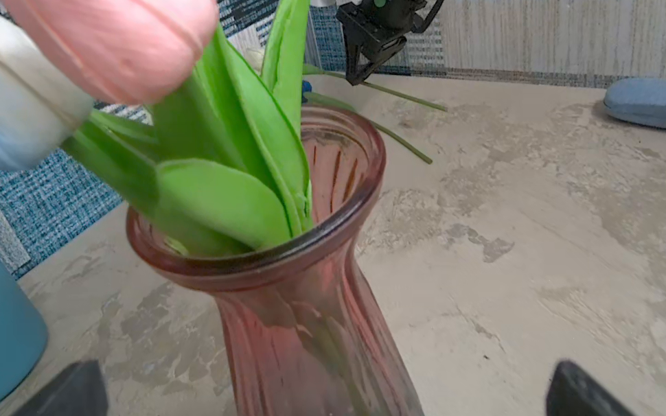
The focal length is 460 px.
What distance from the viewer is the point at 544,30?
0.644 m

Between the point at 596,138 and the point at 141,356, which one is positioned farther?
the point at 596,138

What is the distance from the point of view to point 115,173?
0.146m

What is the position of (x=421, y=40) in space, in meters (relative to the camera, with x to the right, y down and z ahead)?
(0.149, -0.271, 0.761)

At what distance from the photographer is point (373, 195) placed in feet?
0.500

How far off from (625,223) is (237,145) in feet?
1.299

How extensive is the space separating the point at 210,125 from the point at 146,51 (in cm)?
4.1

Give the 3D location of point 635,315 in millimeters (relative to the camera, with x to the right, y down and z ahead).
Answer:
(215, 68, 352)

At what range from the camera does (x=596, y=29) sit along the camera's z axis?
0.607 m

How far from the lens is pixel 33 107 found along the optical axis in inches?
4.50

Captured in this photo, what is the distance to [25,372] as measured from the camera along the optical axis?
0.417 meters

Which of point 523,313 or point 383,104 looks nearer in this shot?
point 523,313

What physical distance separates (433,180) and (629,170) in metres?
0.190

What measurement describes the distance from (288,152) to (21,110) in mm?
91

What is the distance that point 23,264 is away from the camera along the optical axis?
0.572m

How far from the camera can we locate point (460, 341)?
36.5cm

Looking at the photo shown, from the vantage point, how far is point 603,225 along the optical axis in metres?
0.420

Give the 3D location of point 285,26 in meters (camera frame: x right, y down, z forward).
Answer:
(-0.022, -0.079, 0.203)

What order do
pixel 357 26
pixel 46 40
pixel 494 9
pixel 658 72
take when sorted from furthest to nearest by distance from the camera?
1. pixel 494 9
2. pixel 658 72
3. pixel 357 26
4. pixel 46 40

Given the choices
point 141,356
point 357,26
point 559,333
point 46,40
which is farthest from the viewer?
point 357,26

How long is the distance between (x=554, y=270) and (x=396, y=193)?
0.570ft

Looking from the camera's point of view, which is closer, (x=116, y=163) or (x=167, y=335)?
(x=116, y=163)

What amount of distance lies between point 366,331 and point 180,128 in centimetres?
12.5
